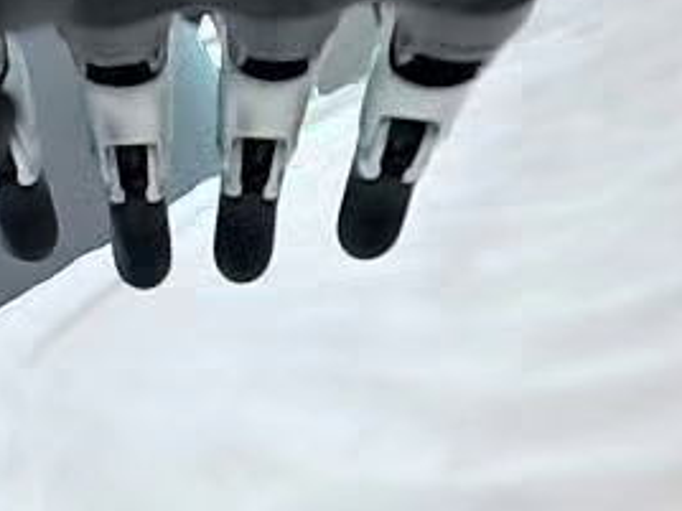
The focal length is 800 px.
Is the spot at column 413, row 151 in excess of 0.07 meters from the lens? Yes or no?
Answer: Yes
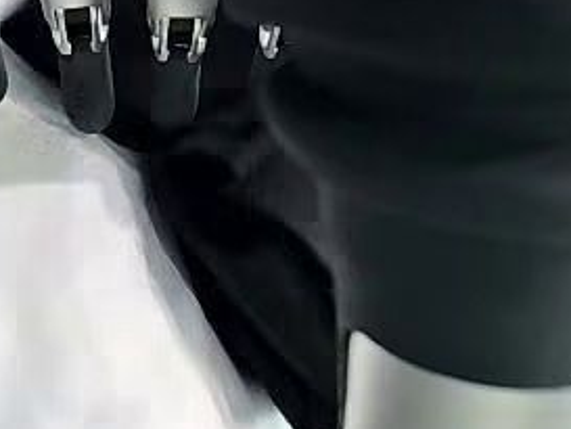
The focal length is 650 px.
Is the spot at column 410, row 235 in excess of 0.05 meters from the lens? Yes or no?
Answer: Yes
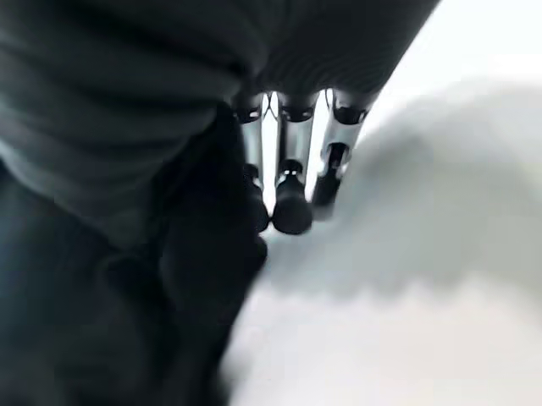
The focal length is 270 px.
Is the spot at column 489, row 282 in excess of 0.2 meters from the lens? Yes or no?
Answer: No
